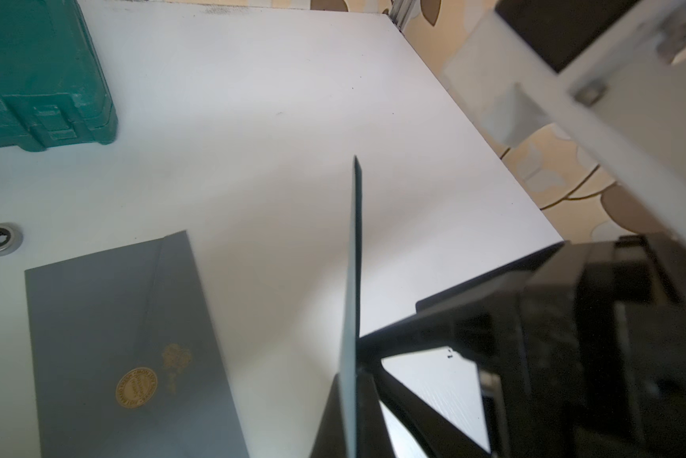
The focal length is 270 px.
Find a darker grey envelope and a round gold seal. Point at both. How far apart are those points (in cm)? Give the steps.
Darker grey envelope: pixel (115, 304), depth ≈ 21.4 cm
Round gold seal: pixel (137, 387), depth ≈ 19.7 cm
Gap across the image ≈ 6.2 cm
Depth gap = 21.4 - 19.7 = 1.7 cm
Total distance = sqrt(gap across the image^2 + depth gap^2) = sqrt(6.2^2 + 1.7^2) = 6.4 cm
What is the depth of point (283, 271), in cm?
27.1
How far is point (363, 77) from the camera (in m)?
0.47
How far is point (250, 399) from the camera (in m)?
0.22
